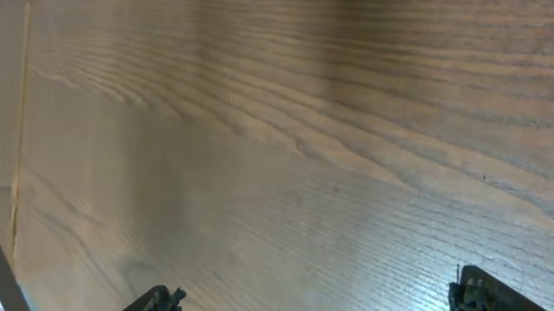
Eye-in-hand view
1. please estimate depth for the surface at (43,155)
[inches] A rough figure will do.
It's about 30 inches away.
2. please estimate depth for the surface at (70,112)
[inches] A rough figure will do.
It's about 26 inches away.
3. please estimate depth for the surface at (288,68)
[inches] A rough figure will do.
It's about 13 inches away.
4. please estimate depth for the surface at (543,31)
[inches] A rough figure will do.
It's about 8 inches away.
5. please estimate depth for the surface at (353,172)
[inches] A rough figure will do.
It's about 11 inches away.
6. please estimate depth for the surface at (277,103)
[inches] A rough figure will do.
It's about 13 inches away.
